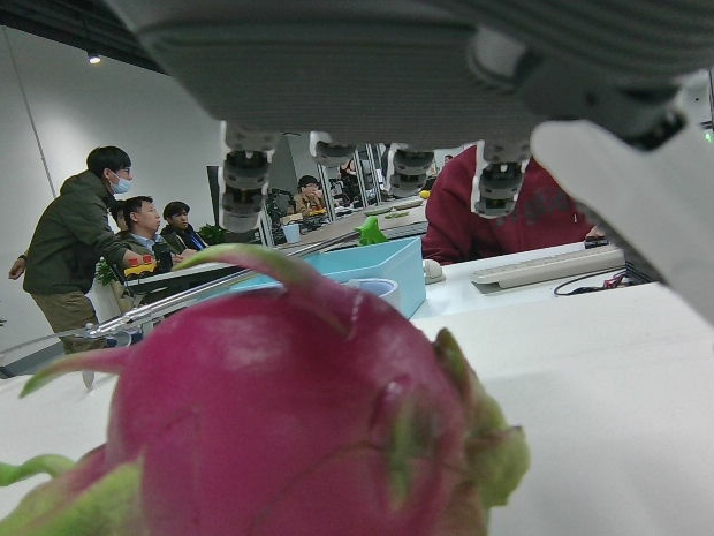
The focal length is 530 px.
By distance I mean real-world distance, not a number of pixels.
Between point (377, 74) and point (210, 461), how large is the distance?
0.329 ft

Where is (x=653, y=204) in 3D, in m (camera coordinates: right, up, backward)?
(0.043, 0.009, -0.077)

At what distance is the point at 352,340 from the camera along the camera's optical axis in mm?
147

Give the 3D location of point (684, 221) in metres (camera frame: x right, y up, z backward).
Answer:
(0.046, 0.006, -0.075)

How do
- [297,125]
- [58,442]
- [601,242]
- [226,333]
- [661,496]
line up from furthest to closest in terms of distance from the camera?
[601,242] > [58,442] > [661,496] > [226,333] > [297,125]

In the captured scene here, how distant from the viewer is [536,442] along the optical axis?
0.236 metres

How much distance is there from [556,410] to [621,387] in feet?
0.126

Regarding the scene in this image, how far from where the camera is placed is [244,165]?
0.173 meters

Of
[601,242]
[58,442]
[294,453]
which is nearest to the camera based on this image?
[294,453]

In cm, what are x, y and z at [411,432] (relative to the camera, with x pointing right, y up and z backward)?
(1.4, -4.1, -13.2)

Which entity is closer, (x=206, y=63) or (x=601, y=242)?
(x=206, y=63)

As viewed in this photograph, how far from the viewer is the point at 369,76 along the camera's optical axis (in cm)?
8.5

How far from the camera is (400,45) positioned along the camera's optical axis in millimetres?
78

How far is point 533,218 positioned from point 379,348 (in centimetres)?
118.5

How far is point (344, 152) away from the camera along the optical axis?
0.215 meters

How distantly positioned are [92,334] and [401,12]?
0.580 meters

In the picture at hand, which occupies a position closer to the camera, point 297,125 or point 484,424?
point 297,125

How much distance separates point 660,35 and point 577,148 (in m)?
0.023

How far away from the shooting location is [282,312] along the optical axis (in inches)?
6.08

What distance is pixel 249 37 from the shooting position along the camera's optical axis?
7.8 centimetres

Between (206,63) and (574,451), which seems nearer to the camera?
(206,63)

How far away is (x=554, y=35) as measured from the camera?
6.4 centimetres

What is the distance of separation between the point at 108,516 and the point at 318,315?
73 millimetres
